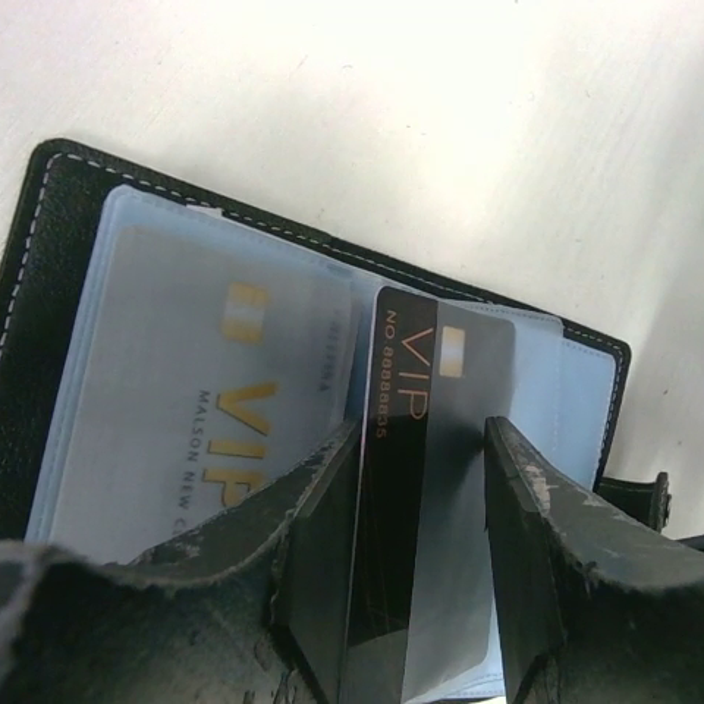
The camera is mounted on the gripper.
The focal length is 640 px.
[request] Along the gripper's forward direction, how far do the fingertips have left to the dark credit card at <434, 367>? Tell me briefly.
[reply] Approximately 0.9 cm.
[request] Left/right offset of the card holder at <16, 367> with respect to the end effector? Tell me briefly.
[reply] Probably 7.2 cm to the left.
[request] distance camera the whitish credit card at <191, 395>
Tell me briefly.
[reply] Around 12.6 cm.
